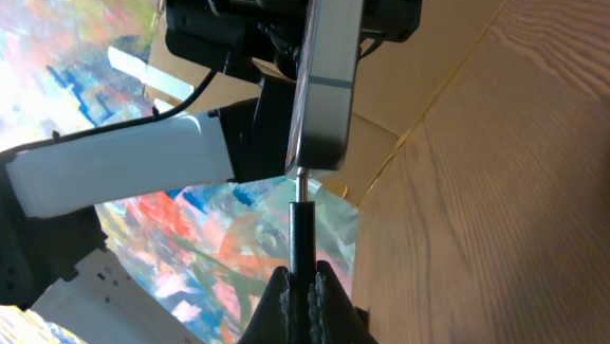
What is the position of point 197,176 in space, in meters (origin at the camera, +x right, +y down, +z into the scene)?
(-0.082, 0.003, 0.258)

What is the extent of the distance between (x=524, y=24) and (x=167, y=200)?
3.052 feet

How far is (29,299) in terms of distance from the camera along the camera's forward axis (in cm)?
26.9

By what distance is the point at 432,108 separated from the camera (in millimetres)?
672

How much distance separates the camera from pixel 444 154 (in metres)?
0.532

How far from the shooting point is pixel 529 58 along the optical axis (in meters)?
0.429

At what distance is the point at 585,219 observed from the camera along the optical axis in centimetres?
25.6

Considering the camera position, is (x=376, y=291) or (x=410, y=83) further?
(x=410, y=83)

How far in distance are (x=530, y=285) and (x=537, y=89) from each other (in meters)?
0.226

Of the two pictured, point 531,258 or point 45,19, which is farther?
point 45,19

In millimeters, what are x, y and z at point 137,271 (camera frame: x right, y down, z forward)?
(-588, 350, 1189)

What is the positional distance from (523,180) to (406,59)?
394 mm

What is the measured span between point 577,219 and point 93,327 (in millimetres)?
402

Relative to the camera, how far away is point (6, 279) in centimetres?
26.3

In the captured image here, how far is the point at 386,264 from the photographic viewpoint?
0.539 metres

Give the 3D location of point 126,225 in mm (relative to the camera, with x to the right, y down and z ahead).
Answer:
(-581, 175, 1096)

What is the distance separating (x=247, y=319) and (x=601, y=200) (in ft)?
3.724

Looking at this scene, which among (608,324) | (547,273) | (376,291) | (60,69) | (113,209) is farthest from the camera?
(113,209)

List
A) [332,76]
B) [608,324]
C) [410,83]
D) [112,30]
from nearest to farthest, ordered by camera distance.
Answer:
1. [332,76]
2. [608,324]
3. [410,83]
4. [112,30]

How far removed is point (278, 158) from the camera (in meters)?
0.240

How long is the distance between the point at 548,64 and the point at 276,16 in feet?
1.205

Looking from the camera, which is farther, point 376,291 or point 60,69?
point 60,69

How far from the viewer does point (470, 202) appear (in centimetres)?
40.4
